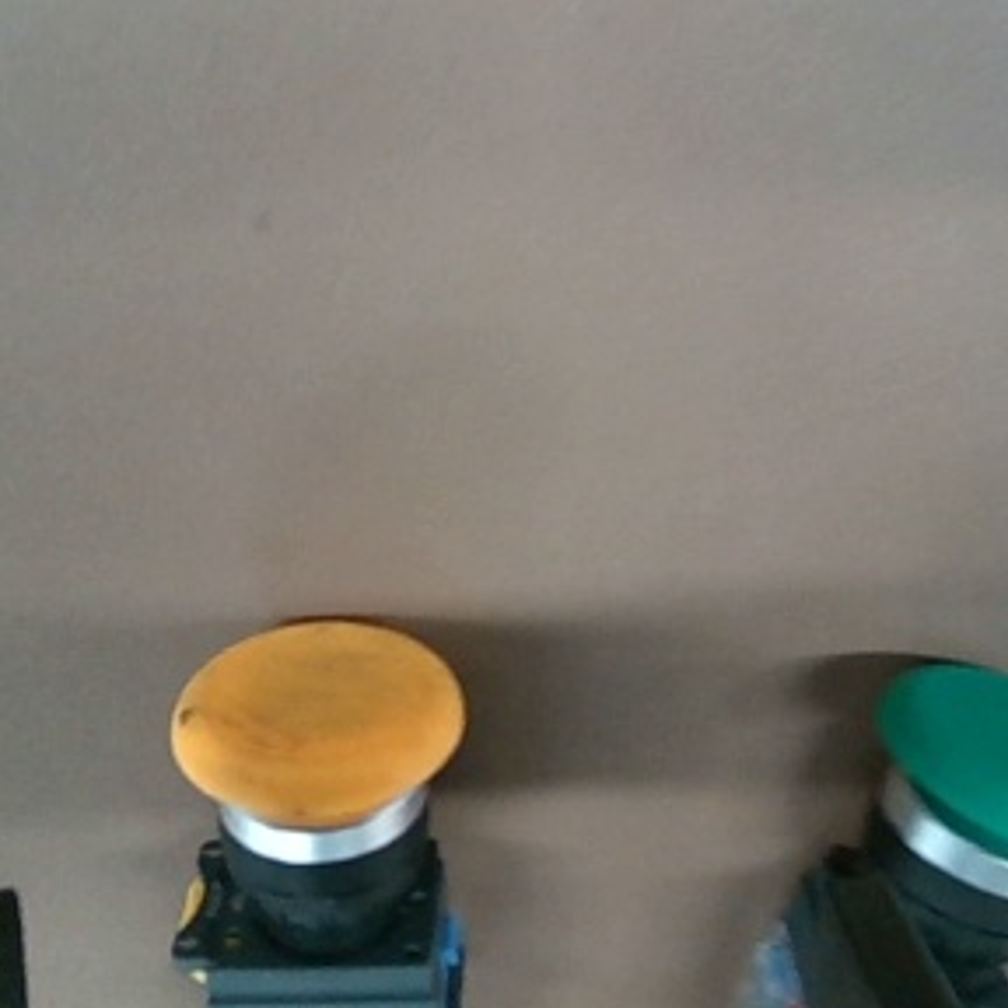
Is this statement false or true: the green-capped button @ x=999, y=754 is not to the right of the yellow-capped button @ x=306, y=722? false
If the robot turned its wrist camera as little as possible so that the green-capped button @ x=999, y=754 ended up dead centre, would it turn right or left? right
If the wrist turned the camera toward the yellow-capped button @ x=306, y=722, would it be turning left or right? left
